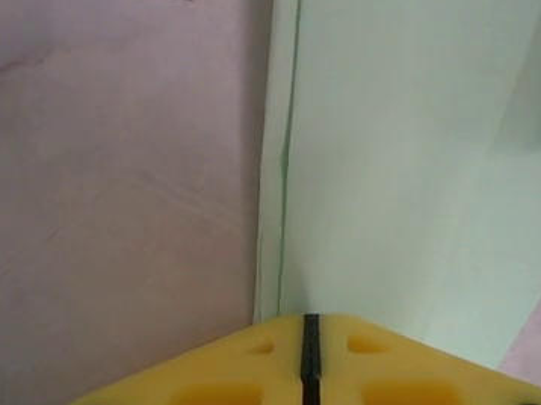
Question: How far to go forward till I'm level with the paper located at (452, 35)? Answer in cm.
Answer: About 2.9 cm, forward only.

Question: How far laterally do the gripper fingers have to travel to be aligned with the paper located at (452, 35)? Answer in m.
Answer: That's 0.024 m to the right.

